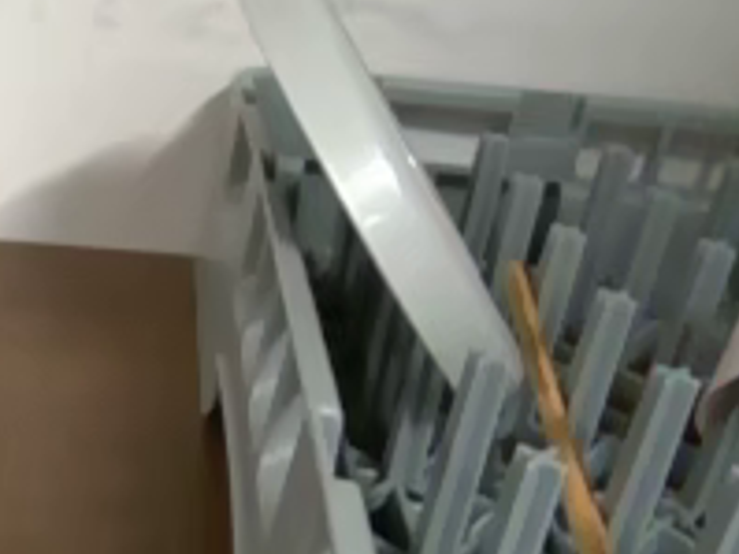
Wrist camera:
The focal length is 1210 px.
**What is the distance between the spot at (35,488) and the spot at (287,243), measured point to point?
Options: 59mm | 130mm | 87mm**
130mm

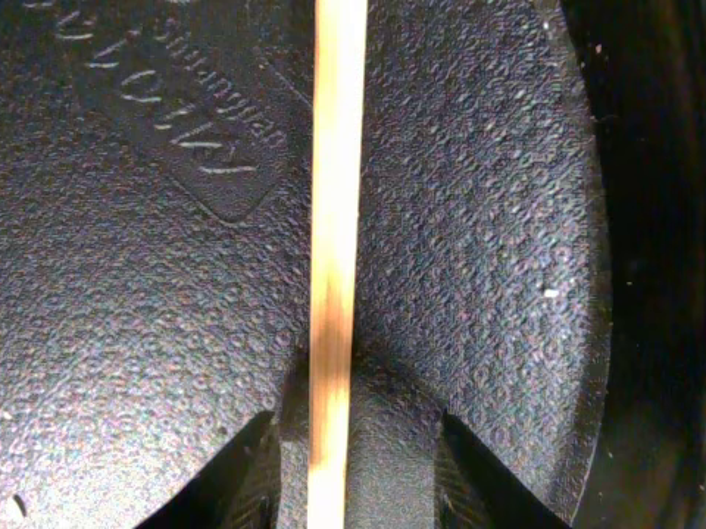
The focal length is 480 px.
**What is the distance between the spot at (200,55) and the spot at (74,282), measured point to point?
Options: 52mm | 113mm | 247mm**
52mm

